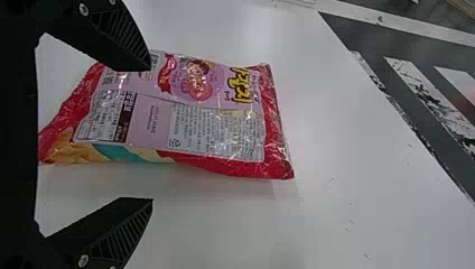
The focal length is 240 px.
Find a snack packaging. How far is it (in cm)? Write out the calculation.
Position in the image: (188, 112)
Edges: (62, 104), (280, 119)
Size in the image = √((280 − 62)² + (119 − 104)²) = 219 px
Actual size ≈ 23.2 cm
Depth = focal length × actual size ÷ size in the image = 240 × 23.2 ÷ 219 = 25.4 cm
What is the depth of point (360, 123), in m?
0.394
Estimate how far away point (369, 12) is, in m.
3.483
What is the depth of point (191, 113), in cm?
25.4
